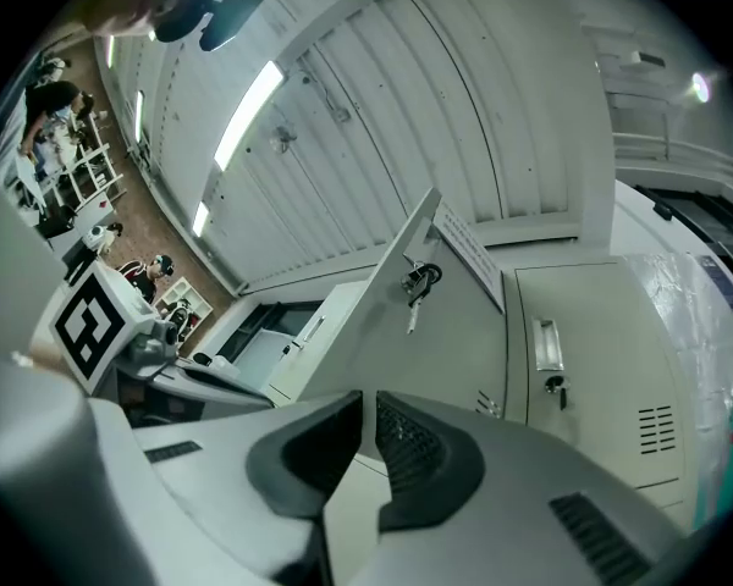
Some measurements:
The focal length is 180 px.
How far apart are the point at (x=518, y=372) and the point at (x=262, y=199) in real space, point to point? -> 2.7 meters
Depth estimate for the point at (x=478, y=216), please. -> 1.2 meters
Could you estimate how far the point at (x=393, y=178) is from the camera? -> 1.3 meters
What distance is the point at (x=262, y=199) from the camera at? -> 2.0 meters
